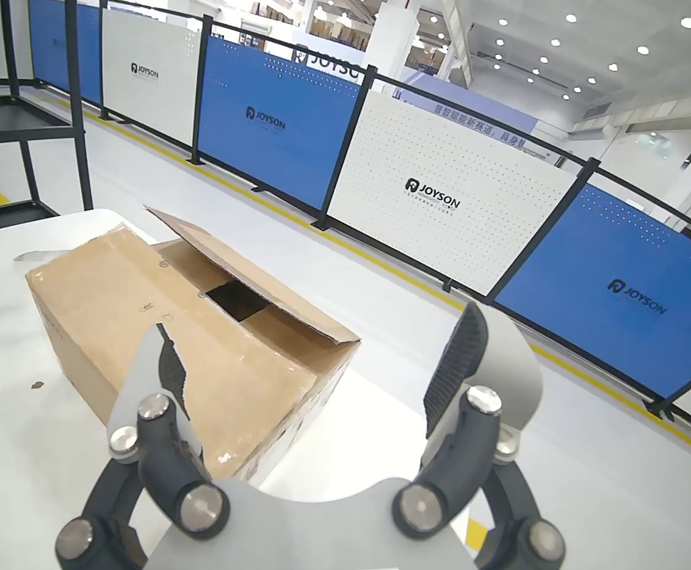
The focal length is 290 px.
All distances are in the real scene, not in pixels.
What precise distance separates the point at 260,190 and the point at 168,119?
1.185m

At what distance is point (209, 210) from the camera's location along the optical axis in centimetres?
211.7

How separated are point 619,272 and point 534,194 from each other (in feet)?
2.395

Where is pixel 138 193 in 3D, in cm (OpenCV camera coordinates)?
(-146.4, -63.0, 196.8)

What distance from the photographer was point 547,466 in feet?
4.283

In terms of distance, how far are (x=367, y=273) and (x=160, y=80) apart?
2654 millimetres

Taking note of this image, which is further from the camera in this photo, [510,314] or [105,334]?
[510,314]

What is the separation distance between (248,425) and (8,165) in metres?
2.659

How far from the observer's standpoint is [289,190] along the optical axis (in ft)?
8.628

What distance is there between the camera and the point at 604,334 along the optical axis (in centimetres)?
207.3

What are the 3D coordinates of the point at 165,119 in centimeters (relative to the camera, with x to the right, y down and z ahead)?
(-175.7, -159.3, 272.9)

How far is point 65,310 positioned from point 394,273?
7.039ft

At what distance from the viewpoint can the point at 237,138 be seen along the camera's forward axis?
8.485ft

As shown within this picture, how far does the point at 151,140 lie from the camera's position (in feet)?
9.354

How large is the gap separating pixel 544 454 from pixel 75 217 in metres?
1.961

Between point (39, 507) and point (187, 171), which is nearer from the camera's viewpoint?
point (39, 507)

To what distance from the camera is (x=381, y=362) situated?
4.866ft

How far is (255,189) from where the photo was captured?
8.845 feet

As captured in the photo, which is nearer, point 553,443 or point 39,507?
point 39,507

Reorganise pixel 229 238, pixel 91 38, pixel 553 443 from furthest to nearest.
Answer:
pixel 91 38
pixel 229 238
pixel 553 443

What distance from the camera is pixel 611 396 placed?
1.965m

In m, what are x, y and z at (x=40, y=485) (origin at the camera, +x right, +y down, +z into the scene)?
(-0.327, 0.215, 0.266)

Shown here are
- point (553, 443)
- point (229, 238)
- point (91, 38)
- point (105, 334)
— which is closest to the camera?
point (105, 334)
